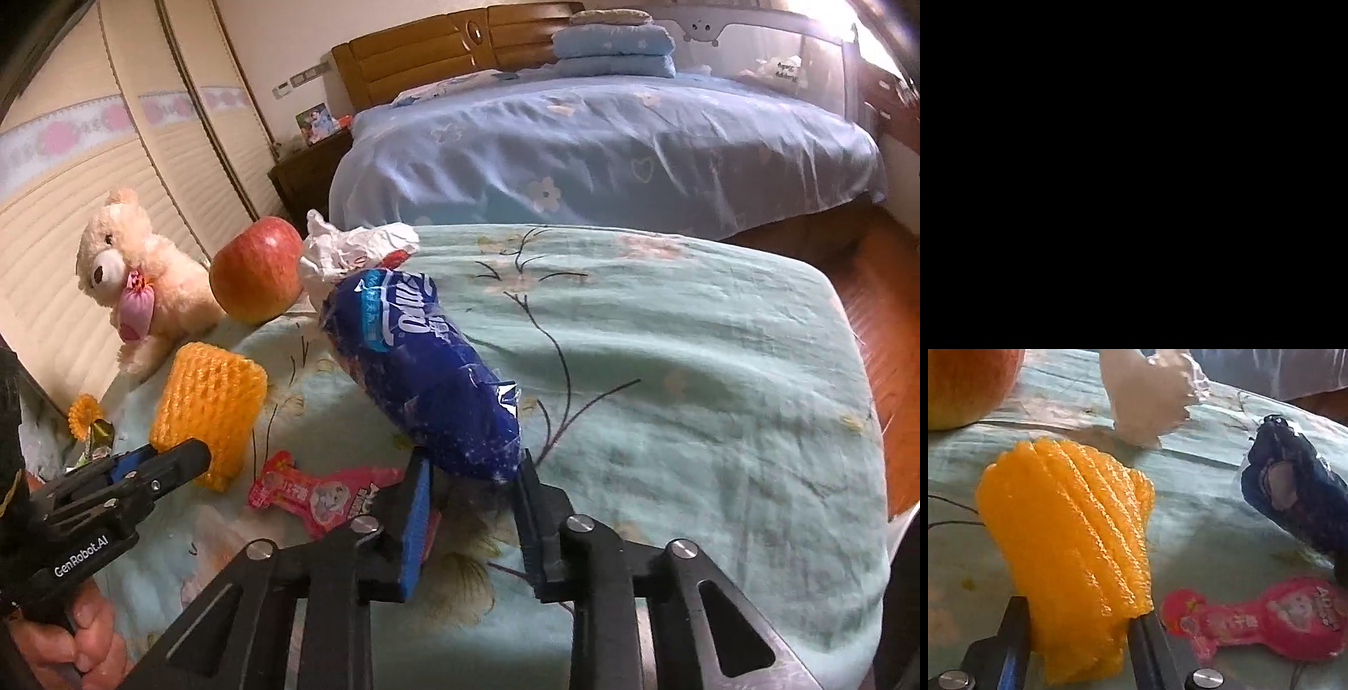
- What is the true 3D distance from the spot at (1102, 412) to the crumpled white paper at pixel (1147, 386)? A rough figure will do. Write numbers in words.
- five centimetres
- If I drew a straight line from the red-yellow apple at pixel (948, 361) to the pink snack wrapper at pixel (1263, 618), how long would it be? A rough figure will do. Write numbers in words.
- nineteen centimetres
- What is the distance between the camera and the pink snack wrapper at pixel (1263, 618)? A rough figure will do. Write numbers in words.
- sixteen centimetres
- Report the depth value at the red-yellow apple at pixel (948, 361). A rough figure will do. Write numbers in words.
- sixteen centimetres
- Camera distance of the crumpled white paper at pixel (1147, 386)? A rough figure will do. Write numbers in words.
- twenty centimetres
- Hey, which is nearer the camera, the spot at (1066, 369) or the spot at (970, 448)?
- the spot at (970, 448)
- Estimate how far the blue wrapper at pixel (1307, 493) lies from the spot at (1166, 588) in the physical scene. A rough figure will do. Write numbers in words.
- eight centimetres
